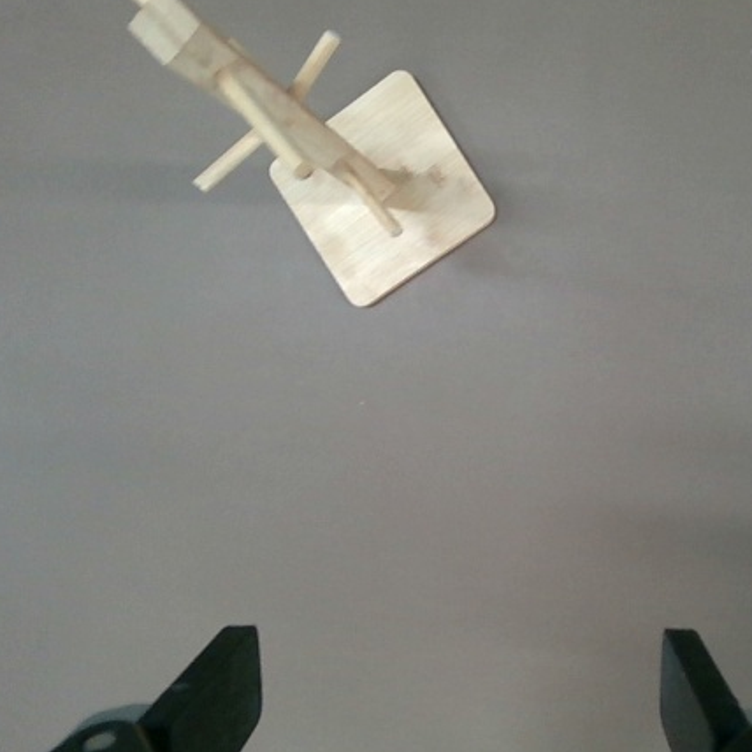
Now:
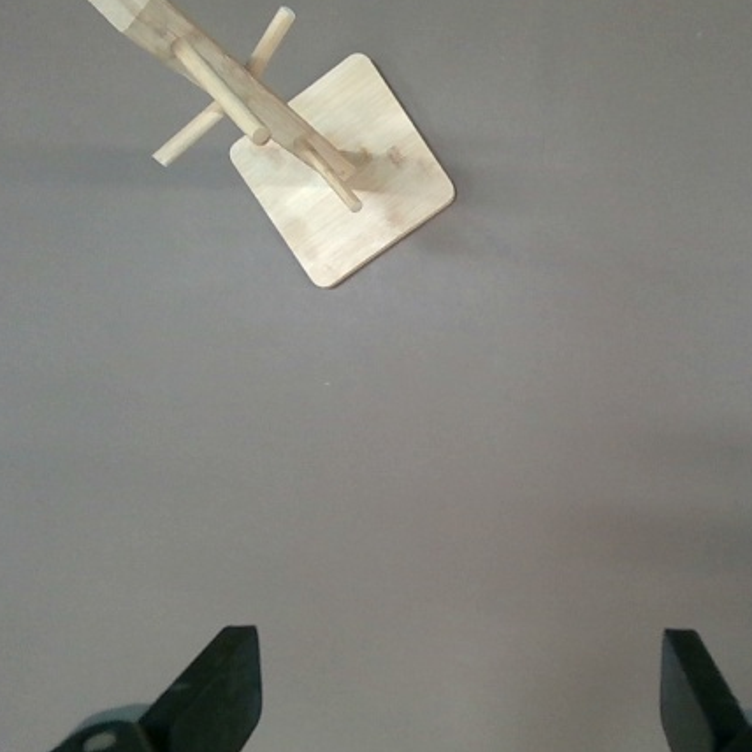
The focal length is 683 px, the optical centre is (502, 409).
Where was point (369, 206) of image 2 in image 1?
[408, 226]
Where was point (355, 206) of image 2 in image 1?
[394, 231]
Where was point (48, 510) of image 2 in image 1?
[85, 522]
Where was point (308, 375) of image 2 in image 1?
[343, 394]
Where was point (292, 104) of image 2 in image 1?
[333, 122]
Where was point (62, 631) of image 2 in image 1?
[96, 642]
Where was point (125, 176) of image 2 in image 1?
[167, 192]
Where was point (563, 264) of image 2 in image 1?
[604, 286]
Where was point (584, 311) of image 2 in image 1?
[625, 335]
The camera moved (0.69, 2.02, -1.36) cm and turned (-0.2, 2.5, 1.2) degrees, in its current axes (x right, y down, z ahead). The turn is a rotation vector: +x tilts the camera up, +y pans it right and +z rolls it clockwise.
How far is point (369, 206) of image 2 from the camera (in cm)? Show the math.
Match in image 1: (408, 226)
Lens distortion: small
Corrected for the turn = (408, 226) rotated by (0.2, -2.5, -1.2) degrees = (373, 224)
Disparity in y = 224 - 206 = 18 px
Pixels from centre = 224 - 409 = -185 px
Depth = (focal length * move down - pixels from centre * move ahead) / disparity = (683 * 2.02 - (-185) * (-1.36)) / 18 = (1379.66 - 251.6) / 18 = 1128.06 / 18 = 62.7 cm
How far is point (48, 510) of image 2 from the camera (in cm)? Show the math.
Match in image 1: (85, 522)
Lens distortion: small
Corrected for the turn = (85, 522) rotated by (0.2, -2.5, -1.2) degrees = (46, 532)
Disparity in y = 532 - 510 = 22 px
Pixels from centre = 532 - 409 = 123 px
Depth = (focal length * move down - pixels from centre * move ahead) / disparity = (683 * 2.02 - 123 * (-1.36)) / 22 = (1379.66 - (-167.28)) / 22 = 1546.94 / 22 = 70.3 cm
